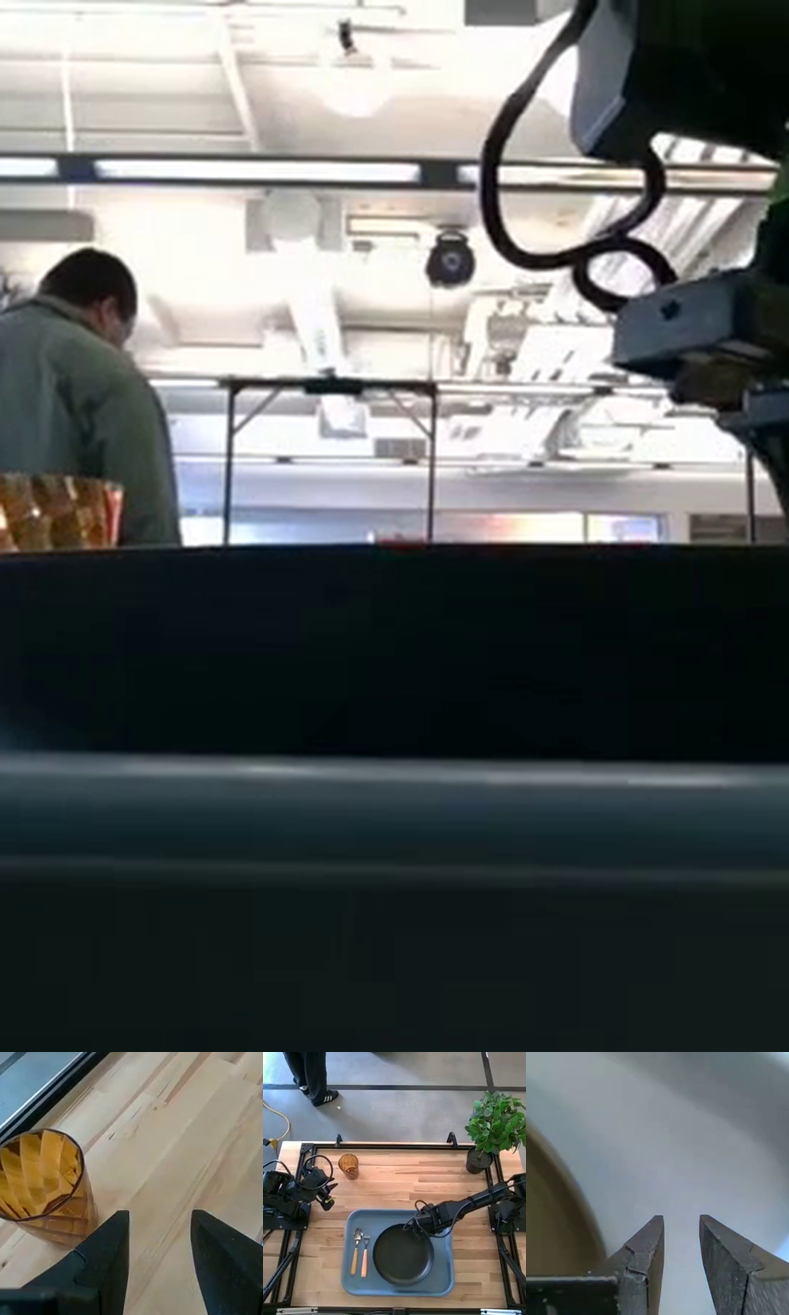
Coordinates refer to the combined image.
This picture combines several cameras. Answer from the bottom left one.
pixel [225, 1179] camera range: 36.3 cm
pixel [107, 1159] camera range: 39.9 cm
pixel [225, 1062] camera range: 45.7 cm
pixel [113, 1101] camera range: 44.6 cm
